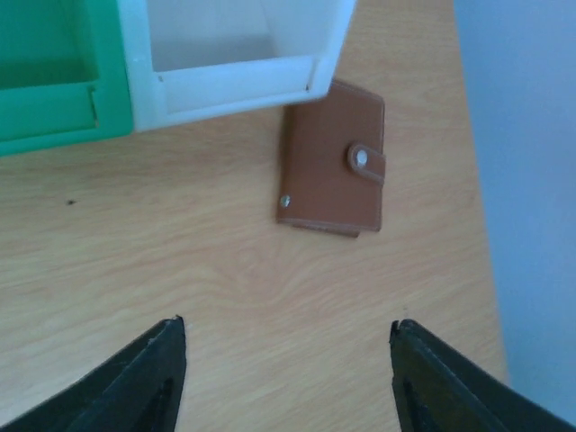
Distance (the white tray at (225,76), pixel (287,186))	8.2 cm
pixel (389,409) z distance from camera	28.2 cm
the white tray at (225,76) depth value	18.0 cm
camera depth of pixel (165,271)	20.6 cm
